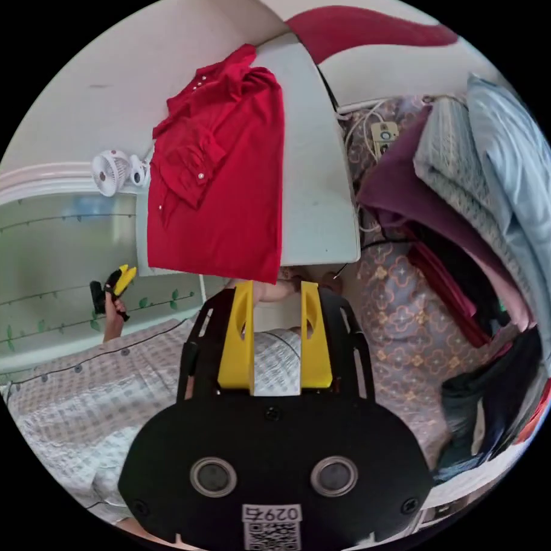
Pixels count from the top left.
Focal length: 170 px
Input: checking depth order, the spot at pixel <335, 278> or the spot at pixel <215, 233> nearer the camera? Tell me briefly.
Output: The closer one is the spot at pixel <215, 233>.
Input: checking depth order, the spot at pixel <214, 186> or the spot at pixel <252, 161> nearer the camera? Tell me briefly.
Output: The closer one is the spot at pixel <252, 161>.
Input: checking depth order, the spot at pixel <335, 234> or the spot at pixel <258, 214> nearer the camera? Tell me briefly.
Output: The closer one is the spot at pixel <335, 234>.
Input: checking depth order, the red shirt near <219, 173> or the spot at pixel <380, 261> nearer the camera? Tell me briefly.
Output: The closer one is the red shirt near <219, 173>.
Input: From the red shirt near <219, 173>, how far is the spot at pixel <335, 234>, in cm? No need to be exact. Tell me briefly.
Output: The distance is about 23 cm.
